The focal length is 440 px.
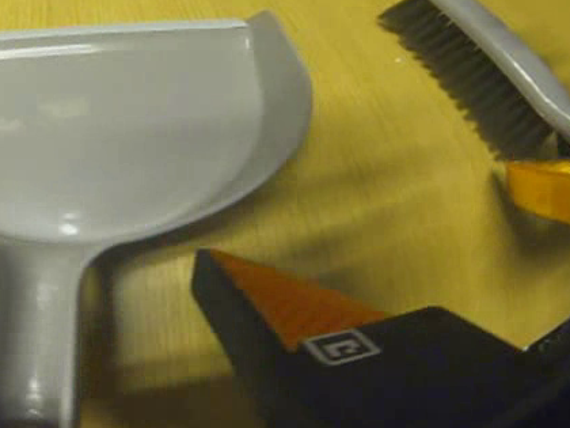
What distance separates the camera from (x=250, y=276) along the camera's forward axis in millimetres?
135

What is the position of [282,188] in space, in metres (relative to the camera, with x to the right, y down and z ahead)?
(-0.001, -0.013, 0.200)

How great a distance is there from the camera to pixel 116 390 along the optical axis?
0.473 ft

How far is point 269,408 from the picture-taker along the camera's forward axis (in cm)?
8.8

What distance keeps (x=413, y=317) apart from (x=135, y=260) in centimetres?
11.0

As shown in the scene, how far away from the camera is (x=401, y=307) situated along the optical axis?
0.194m

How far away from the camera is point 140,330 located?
0.156m

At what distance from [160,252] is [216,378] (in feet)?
0.209

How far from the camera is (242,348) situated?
117mm

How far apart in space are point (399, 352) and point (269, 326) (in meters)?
0.035

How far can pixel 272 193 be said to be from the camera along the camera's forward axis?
0.648ft

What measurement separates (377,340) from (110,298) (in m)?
0.106

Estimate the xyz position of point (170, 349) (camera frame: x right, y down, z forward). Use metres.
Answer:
(-0.038, 0.061, 0.157)

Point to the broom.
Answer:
(494, 64)

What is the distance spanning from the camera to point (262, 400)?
0.094 metres
